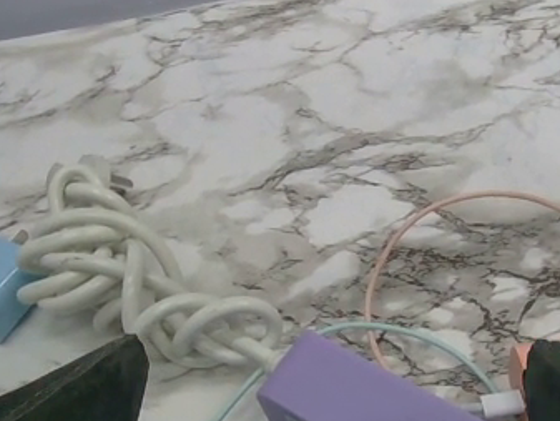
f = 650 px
How long would a straight line from the spot at (258, 77) to the spot at (205, 140) be?
A) 20 cm B) 7 cm C) 12 cm
B) 7 cm
How far off is the spot at (260, 190) from whoever took this picture?
A) 38 cm B) 74 cm C) 146 cm D) 289 cm
A) 38 cm
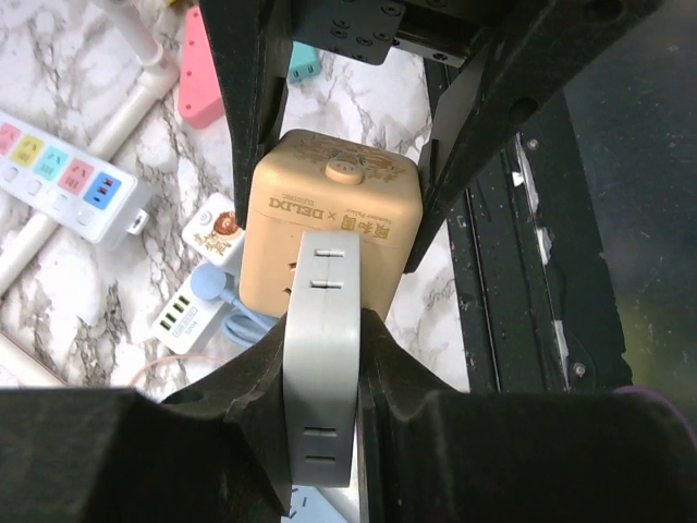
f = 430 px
How long would a straight line from the spot at (239, 362) to the spot at (219, 258) be?
A) 30 cm B) 11 cm C) 18 cm
A) 30 cm
How far off is the spot at (208, 243) from whoever took this picture?
A) 38 cm B) 79 cm
A) 38 cm
